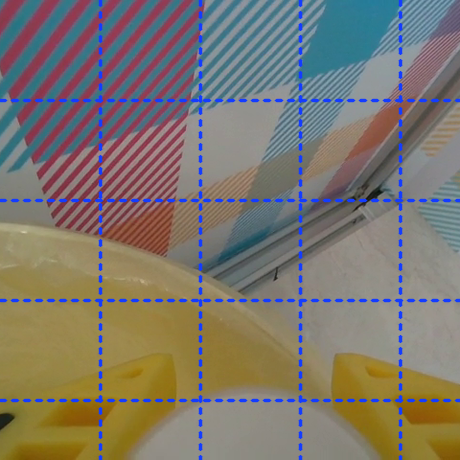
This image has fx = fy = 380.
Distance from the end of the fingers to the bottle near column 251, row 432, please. 32mm
